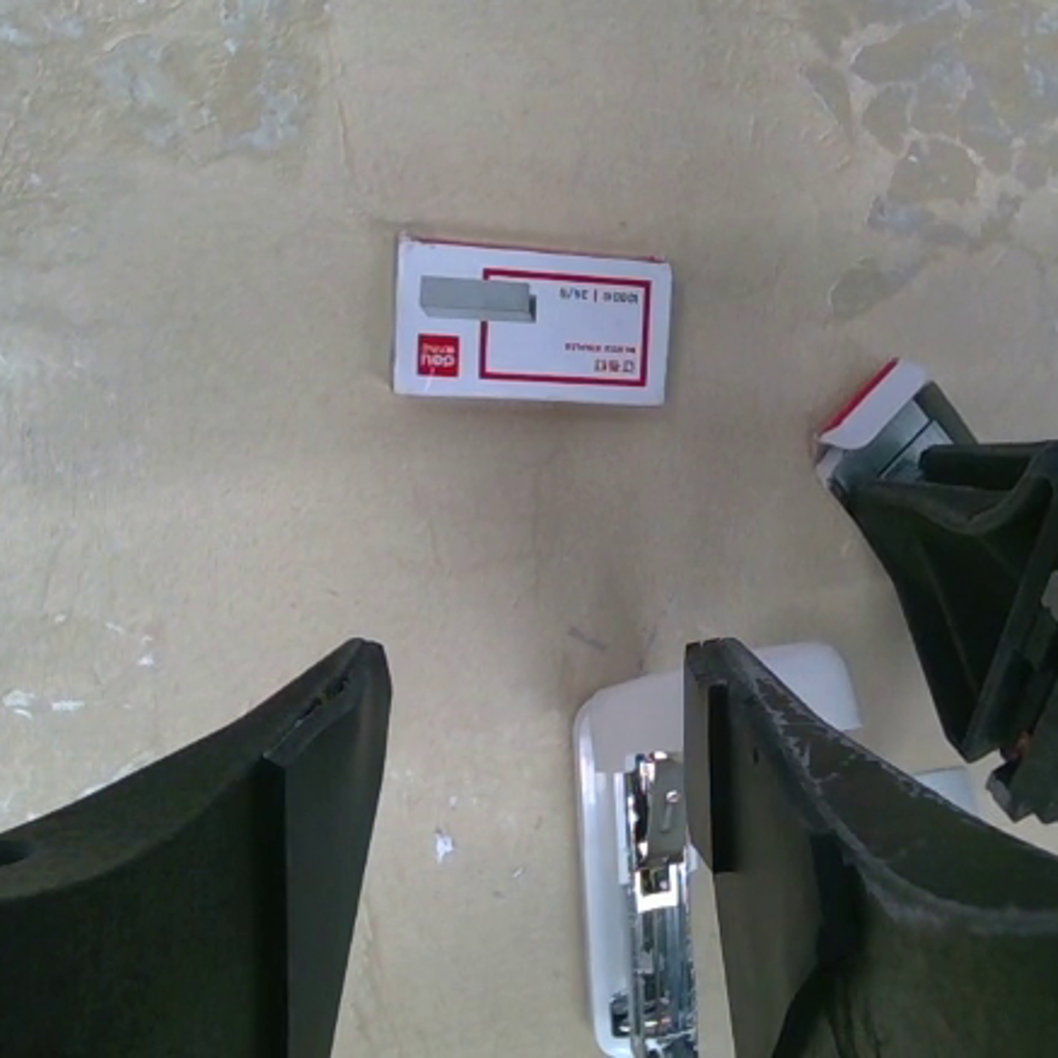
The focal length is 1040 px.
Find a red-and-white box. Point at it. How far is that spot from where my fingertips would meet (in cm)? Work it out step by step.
Where the fingertips would meet: pixel (548, 664), depth ≈ 14.8 cm
Red-and-white box: pixel (532, 327), depth ≈ 25.5 cm
Ahead = object depth − fingertip depth = 25.5 − 14.8 = 10.7 cm
Right of the fingertips ≈ -1.0 cm
Down from the fingertips ≈ -6.4 cm
Total distance = √(ahead² + right² + down²) = √(10.7² + (-1.0)² + (-6.4)²) = 12.5 cm
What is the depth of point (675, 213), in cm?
27.9
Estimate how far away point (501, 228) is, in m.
0.266
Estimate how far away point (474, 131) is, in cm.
26.2
